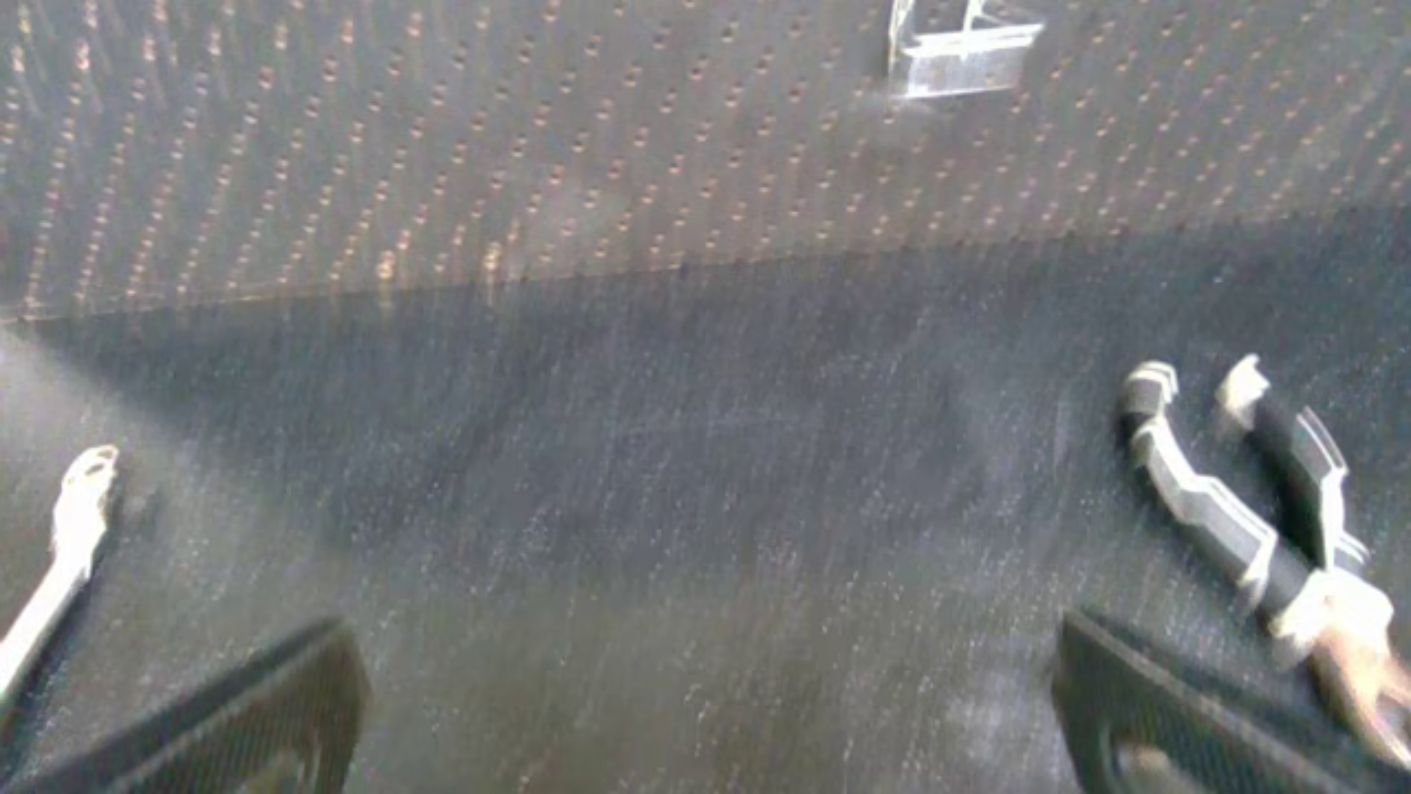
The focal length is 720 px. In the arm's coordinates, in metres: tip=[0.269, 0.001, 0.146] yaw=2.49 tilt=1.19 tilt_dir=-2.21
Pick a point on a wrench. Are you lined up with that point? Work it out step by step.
Wrench: pixel (54, 578)
Where the gripper would land if lowered straight down: below the picture
Error right in the picture ≈ -0.248 m
Error up in the picture ≈ 0.074 m
Picture right, in the arm's axes = (cos(yaw), sin(yaw)) = (cos(2.49), sin(2.49)) = (-0.795, 0.606)
Picture up, in the arm's axes = (-sin(yaw), cos(yaw)) = (-0.606, -0.795)
Move = error right × picture right + error up × picture up = -0.248 × (-0.795, 0.606) + 0.074 × (-0.606, -0.795) = (0.152, -0.209) m
Goal = tip + move = (0.269, 0.001) + (0.152, -0.209) = (0.421, -0.208) m
Length of the move = √(0.152² + (-0.209)²) = 0.258 m
Lined up (within 0.02 m)? 0.258 ≥ 0.02, so no
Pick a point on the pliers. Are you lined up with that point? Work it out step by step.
Pliers: pixel (1255, 526)
Where the gripper would land if lowered straight down: below the picture
Error right in the picture ≈ 0.170 m
Error up in the picture ≈ 0.092 m
Picture right, in the arm's axes = (cos(yaw), sin(yaw)) = (cos(2.49), sin(2.49)) = (-0.795, 0.606)
Picture up, in the arm's axes = (-sin(yaw), cos(yaw)) = (-0.606, -0.795)
Move = error right × picture right + error up × picture up = 0.170 × (-0.795, 0.606) + 0.092 × (-0.606, -0.795) = (-0.191, 0.030) m
Goal = tip + move = (0.269, 0.001) + (-0.191, 0.030) = (0.078, 0.031) m
Length of the move = √((-0.191)² + 0.030²) = 0.193 m
Lined up (within 0.02 m)? 0.193 ≥ 0.02, so no
